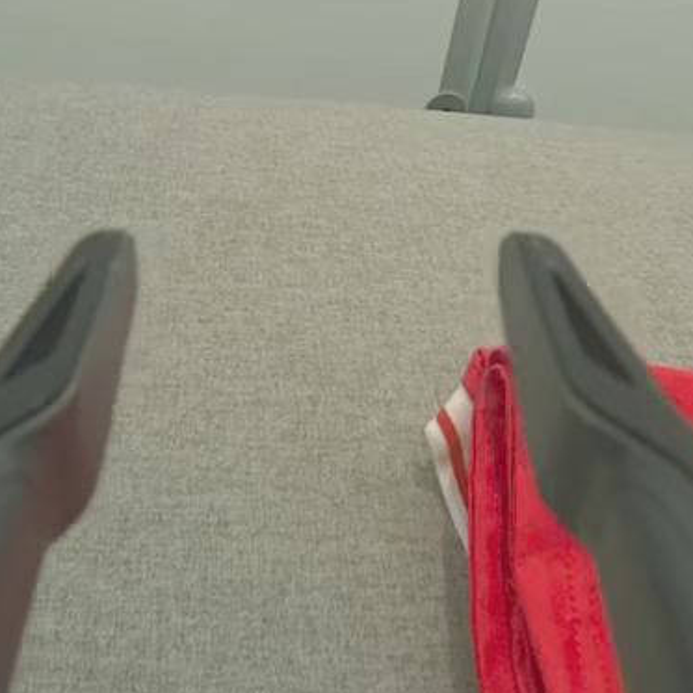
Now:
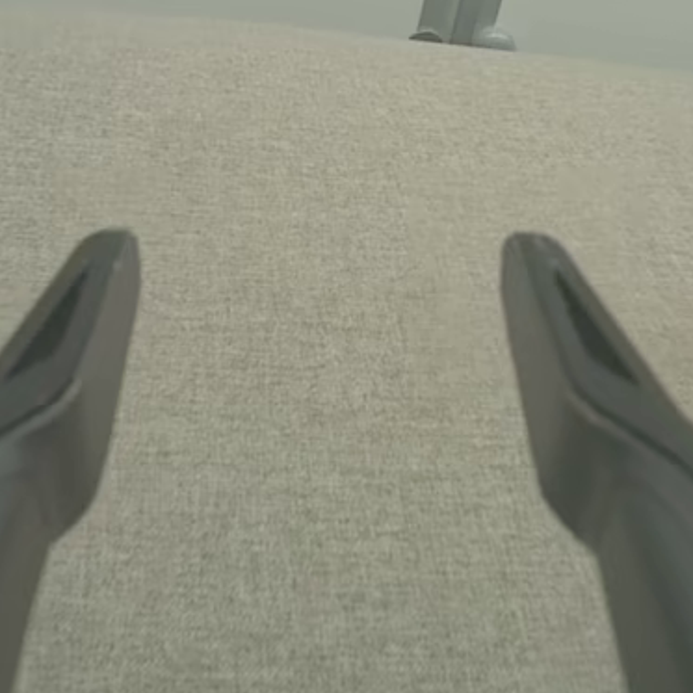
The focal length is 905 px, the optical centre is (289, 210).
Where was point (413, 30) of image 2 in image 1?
[434, 96]
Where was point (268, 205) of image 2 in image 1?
[309, 282]
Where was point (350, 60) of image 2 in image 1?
[379, 136]
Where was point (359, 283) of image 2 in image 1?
[397, 356]
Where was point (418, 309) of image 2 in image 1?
[454, 380]
